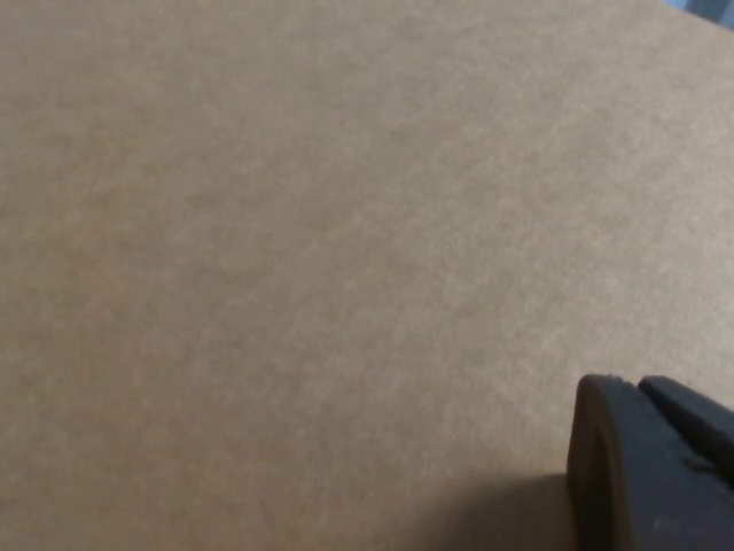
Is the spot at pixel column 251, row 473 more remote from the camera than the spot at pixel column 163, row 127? No.
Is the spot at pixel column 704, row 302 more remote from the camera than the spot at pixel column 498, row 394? Yes.
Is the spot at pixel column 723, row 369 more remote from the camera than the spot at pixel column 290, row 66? No.
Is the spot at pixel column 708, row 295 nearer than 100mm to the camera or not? No.
